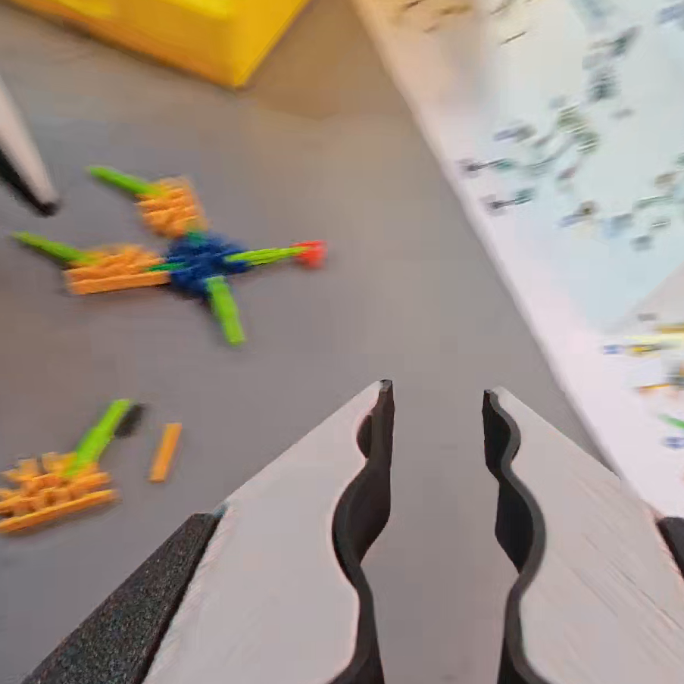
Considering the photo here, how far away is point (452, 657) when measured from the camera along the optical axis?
209mm

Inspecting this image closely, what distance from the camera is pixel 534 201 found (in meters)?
0.364

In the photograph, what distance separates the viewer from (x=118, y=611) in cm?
8.0

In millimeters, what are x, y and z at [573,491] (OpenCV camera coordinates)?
(38, 25, 93)

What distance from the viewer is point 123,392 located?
27.0cm

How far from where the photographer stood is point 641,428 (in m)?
0.270

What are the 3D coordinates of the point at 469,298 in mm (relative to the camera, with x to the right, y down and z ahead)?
(68, -21, 320)

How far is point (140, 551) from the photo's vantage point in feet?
0.752

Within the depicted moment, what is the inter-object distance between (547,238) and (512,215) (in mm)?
25

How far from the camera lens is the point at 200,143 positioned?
366 millimetres

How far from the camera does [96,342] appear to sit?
28.4 cm

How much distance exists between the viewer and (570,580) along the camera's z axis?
0.247 feet

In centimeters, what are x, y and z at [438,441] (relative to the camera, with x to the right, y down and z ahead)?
(4.5, 4.5, 26.6)
